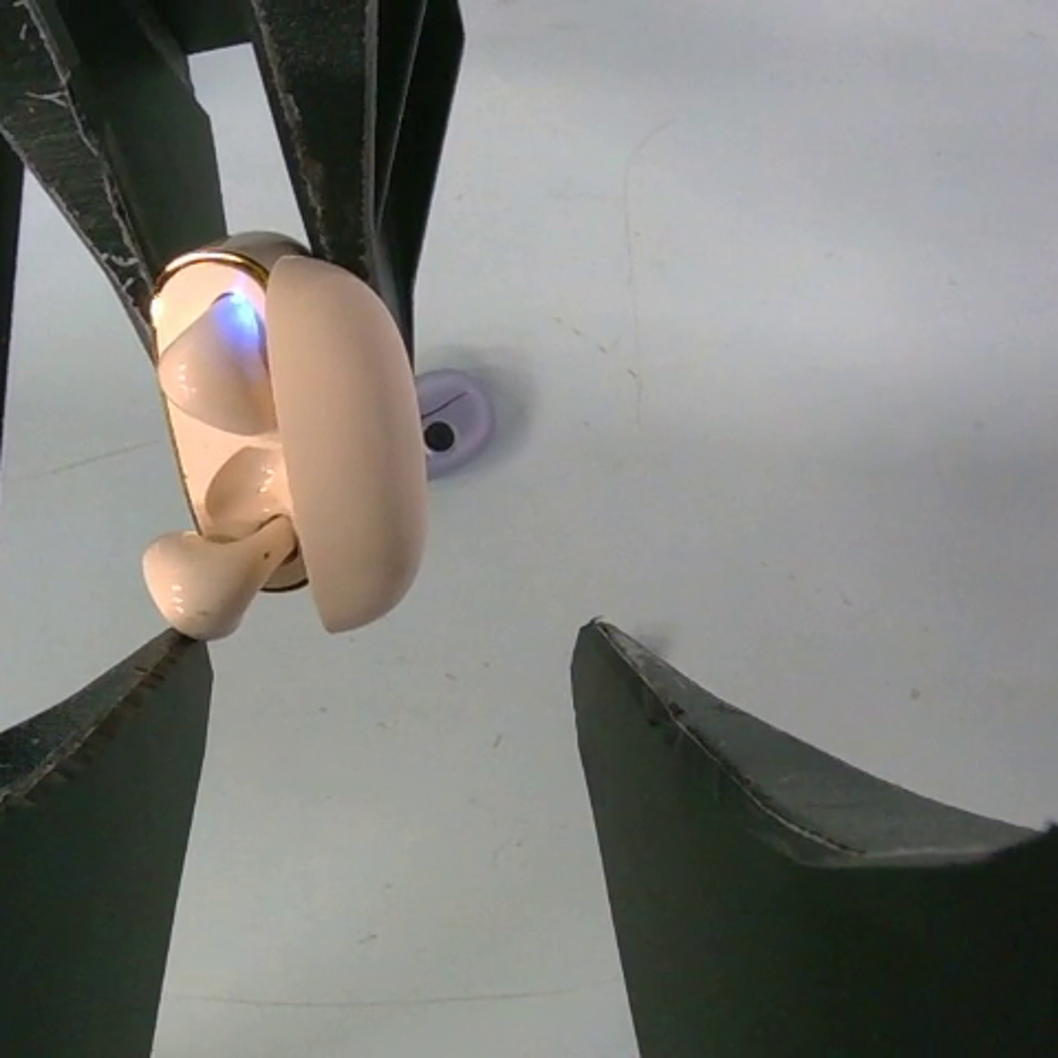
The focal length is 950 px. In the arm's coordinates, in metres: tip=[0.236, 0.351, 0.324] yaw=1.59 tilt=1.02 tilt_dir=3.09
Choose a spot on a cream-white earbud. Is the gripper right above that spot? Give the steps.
Cream-white earbud: at (203, 574)
Spot straight below the gripper: (329, 652)
Gap right in the picture ≈ -0.028 m
Gap up in the picture ≈ 0.010 m
Picture right, in the arm's axes = (cos(yaw), sin(yaw)) = (cos(1.59), sin(1.59)) = (-0.019, 1.000)
Picture up, in the arm's axes = (-sin(yaw), cos(yaw)) = (-1.000, -0.019)
Move = gap right · picture right + gap up · picture up = -0.028 · (-0.019, 1.000) + 0.010 · (-1.000, -0.019) = (-0.009, -0.028) m
Goal = tip + move = (0.236, 0.351) + (-0.009, -0.028) = (0.227, 0.323) m
Length of the move = √((-0.009)² + (-0.028)²) = 0.029 m
Lined up (within 0.02 m)? 0.029 ≥ 0.02, so no
